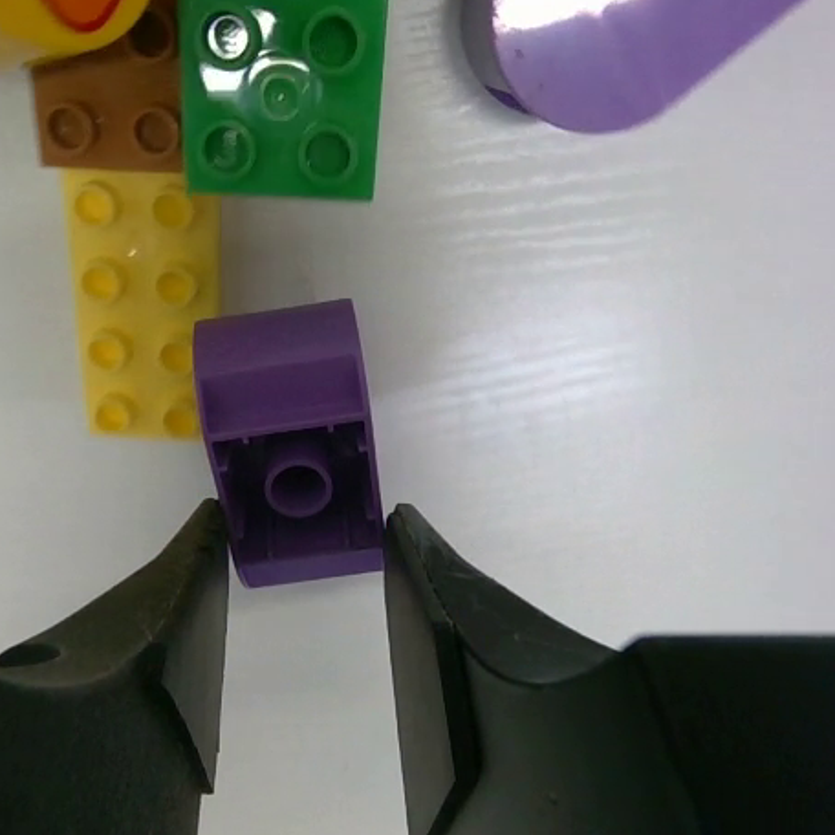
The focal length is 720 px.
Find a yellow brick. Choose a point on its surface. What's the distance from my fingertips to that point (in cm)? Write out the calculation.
Where the fingertips would meet: at (308, 519), depth ~ 14.9 cm
Yellow brick: at (145, 240), depth ~ 14.3 cm
Forward = object depth - fingertip depth = 14.3 - 14.9 = -0.6 cm
Right of the fingertips ~ -3.2 cm
Down from the fingertips ~ -5.6 cm
Straight-line distance = sqrt(forward**2 + right**2 + down**2) = sqrt((-0.6)**2 + (-3.2)**2 + (-5.6)**2) = 6.5 cm
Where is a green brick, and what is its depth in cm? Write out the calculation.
Pixel: (279, 57)
Opposite edges: (183, 84), (379, 93)
Size in pixels = sqrt((379 - 183)**2 + (93 - 84)**2) = 196 px
Actual size ~ 3.1 cm
Distance from the camera = focal length * actual size / size in pixels = 720 * 3.1 / 196 = 11.4 cm
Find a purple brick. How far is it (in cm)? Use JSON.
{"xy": [279, 374], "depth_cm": 12.5}
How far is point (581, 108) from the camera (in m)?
0.11
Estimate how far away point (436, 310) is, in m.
0.16
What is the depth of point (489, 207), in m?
0.15
